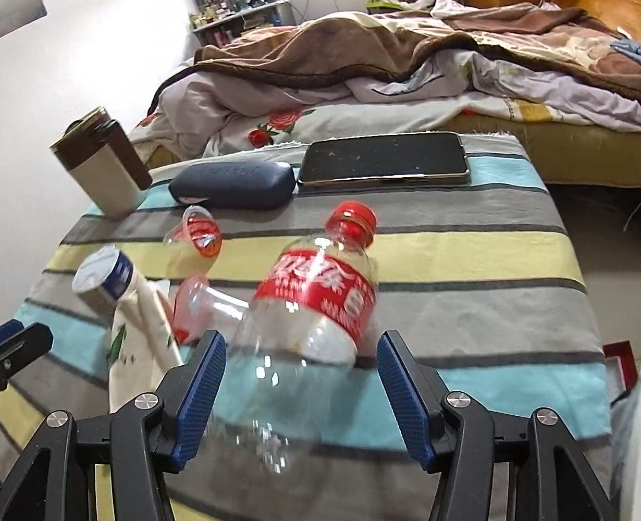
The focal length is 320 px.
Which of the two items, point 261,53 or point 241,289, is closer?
point 241,289

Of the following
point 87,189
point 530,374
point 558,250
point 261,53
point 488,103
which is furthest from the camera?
point 261,53

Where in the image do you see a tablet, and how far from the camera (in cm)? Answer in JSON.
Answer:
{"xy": [384, 158], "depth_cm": 28.2}

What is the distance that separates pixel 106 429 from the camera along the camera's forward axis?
0.202 ft

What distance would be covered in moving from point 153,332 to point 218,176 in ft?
0.58

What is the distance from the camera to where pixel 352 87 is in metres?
0.67

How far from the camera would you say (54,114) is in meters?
0.96

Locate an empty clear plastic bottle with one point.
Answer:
(311, 309)

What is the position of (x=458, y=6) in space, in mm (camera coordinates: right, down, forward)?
(732, -1278, 1136)

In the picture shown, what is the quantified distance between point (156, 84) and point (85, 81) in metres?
0.58

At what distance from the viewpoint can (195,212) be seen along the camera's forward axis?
0.25 meters

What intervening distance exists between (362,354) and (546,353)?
0.11 meters

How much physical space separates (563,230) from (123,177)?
1.461 ft

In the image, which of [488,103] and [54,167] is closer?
[488,103]

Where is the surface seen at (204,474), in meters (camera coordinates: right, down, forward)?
(-0.062, 0.119, 0.140)

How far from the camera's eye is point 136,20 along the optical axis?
132.3 cm

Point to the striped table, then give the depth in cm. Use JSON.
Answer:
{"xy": [478, 247], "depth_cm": 20.1}

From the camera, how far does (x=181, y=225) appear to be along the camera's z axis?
0.814 feet

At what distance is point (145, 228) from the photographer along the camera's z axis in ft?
1.03

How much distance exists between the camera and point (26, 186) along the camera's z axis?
2.884 feet
